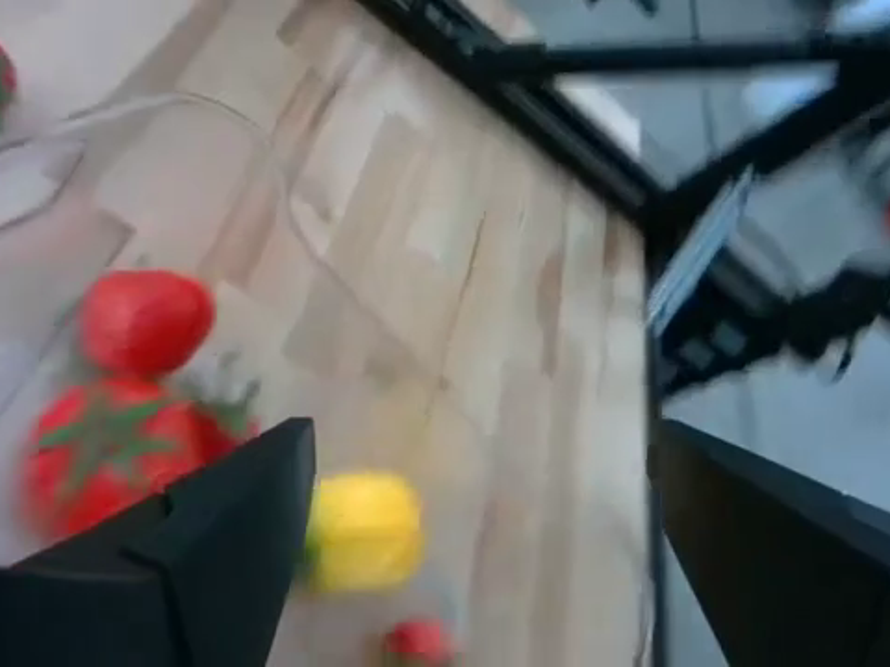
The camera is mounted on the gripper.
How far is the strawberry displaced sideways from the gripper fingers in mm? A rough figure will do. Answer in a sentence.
The TCP must translate sideways to align with the strawberry, by 117 millimeters to the left.
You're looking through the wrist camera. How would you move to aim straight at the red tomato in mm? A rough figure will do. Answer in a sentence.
The horizontal and vertical correction to target the red tomato is 112 millimeters to the left and 41 millimeters down.
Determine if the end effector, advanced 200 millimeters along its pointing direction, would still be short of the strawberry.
No.
